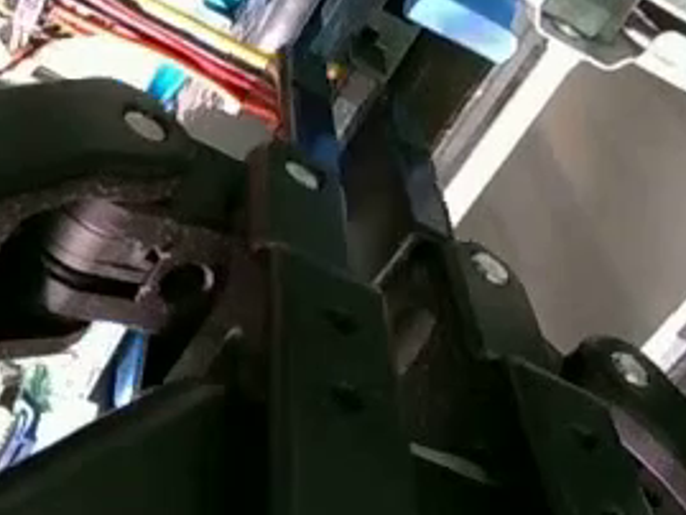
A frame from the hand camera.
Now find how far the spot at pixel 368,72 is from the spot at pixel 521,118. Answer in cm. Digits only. 2.6
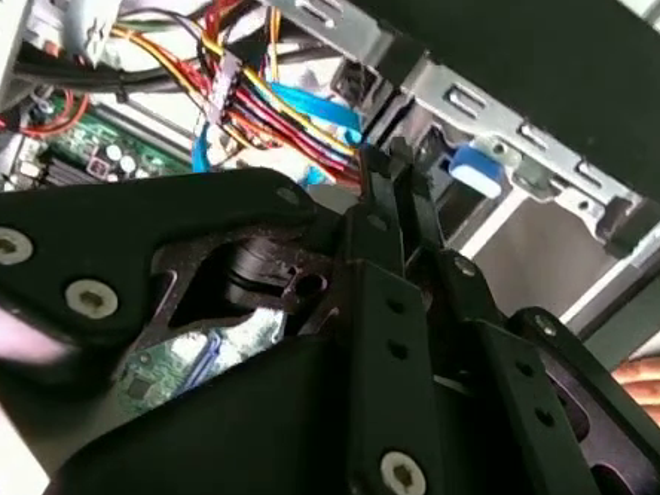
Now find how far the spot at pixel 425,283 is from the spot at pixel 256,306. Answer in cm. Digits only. 3.7
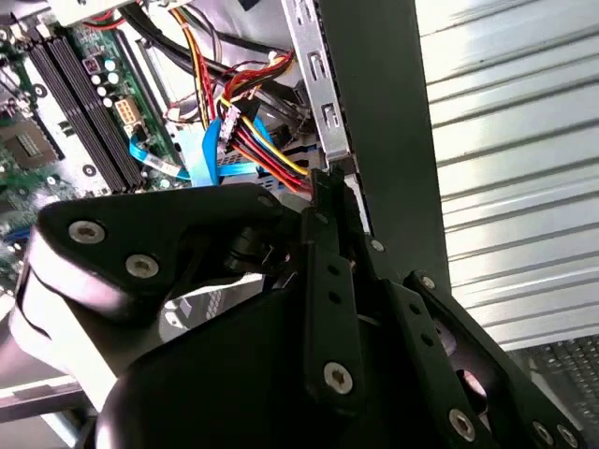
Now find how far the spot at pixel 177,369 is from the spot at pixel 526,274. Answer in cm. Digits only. 46.4
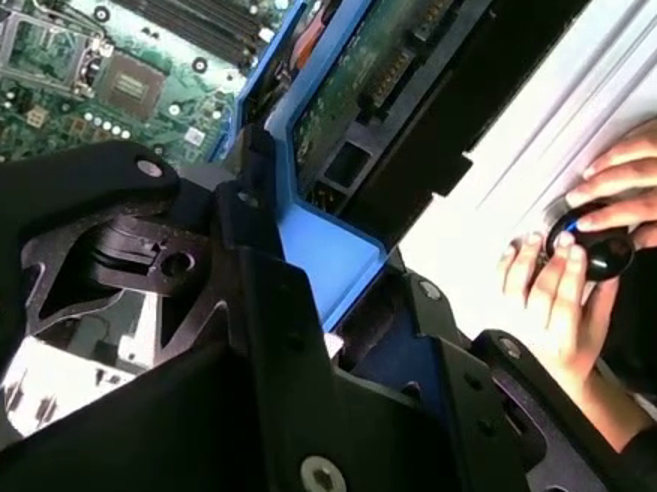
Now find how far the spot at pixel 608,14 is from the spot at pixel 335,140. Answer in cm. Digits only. 39.4
